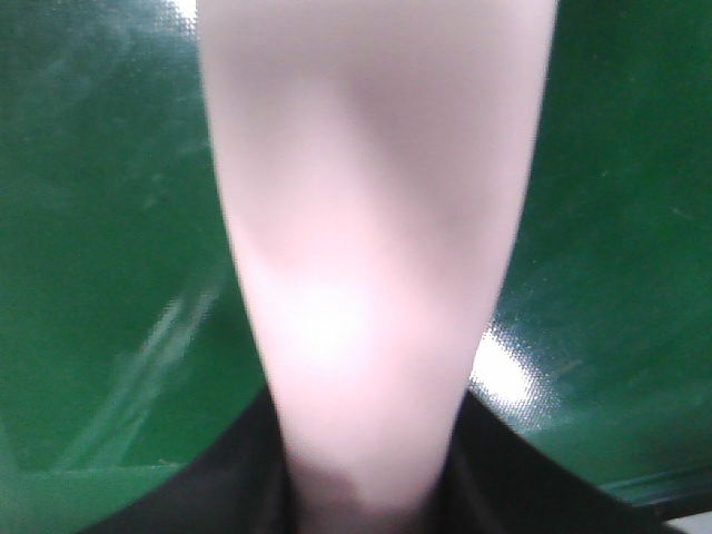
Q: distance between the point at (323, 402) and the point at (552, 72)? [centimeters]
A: Roughly 9.5 cm
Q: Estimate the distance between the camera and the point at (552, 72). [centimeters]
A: Roughly 13.0 cm
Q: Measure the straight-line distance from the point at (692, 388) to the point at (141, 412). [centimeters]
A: Roughly 17.2 cm
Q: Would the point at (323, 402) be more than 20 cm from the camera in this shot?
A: No
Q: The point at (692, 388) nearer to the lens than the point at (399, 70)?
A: No
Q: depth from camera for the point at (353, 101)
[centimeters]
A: Roughly 6.6 cm
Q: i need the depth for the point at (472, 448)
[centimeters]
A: Roughly 7.7 cm
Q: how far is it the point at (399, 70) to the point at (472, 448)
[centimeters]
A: Roughly 5.1 cm
